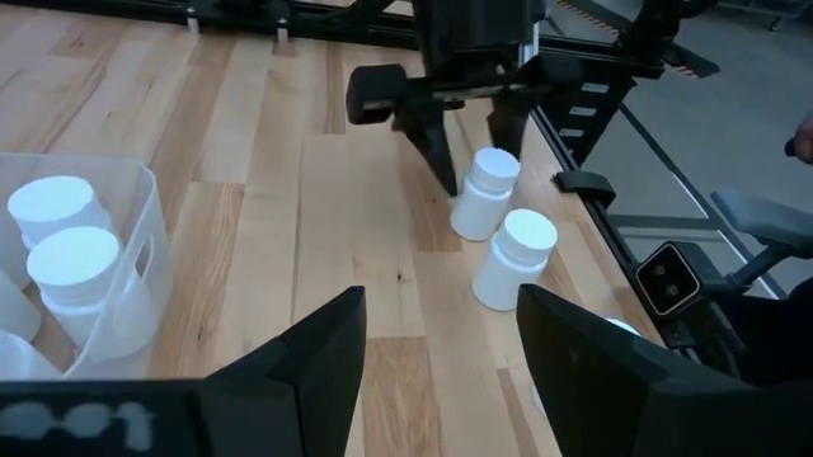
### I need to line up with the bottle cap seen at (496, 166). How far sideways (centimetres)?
Around 5.4 centimetres to the right.

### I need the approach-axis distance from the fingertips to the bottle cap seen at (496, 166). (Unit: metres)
0.211 metres or so.

